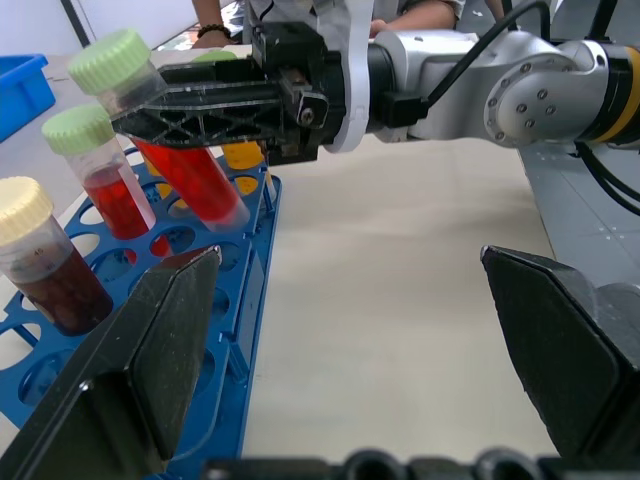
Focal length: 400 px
1. Tell me which of the point at [396, 125] and the point at [22, 73] is more distant from the lens. Reply in plain English.
I think the point at [22, 73].
2. From the camera, how far is the red tube at pixel [191, 180]? Give it in inches. Reply in plain English.
Roughly 8.0 inches from the viewpoint.
3. Camera-wise, the point at [414, 166] or the point at [553, 74], which is closer? Reply in plain English.
It's the point at [553, 74].
